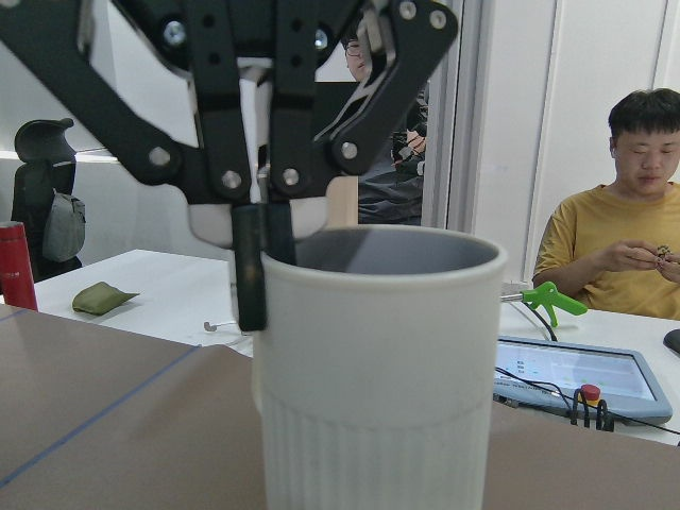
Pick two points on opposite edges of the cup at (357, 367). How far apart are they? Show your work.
Actual size ~ 7.4 cm
Endpoints: (254, 367), (493, 367)
Size in pixels = 493 - 254 = 239 px
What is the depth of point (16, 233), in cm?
109.4
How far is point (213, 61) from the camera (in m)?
0.13
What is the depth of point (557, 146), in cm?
225.6
